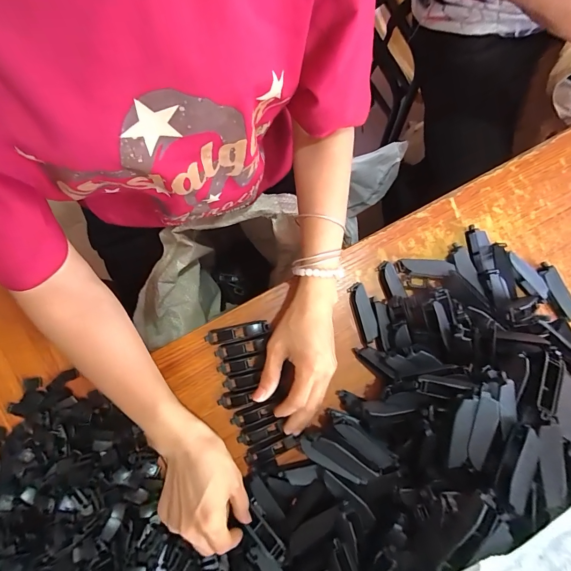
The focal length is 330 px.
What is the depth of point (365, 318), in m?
0.391
